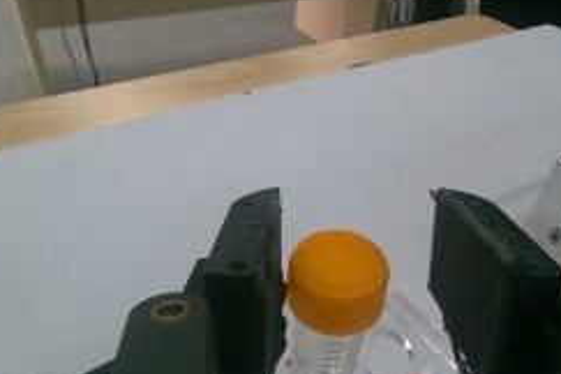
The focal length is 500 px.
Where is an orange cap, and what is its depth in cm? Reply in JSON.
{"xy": [338, 264], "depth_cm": 10.1}
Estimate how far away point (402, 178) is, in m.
0.331
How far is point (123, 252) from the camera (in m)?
0.264
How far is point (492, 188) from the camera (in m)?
0.330
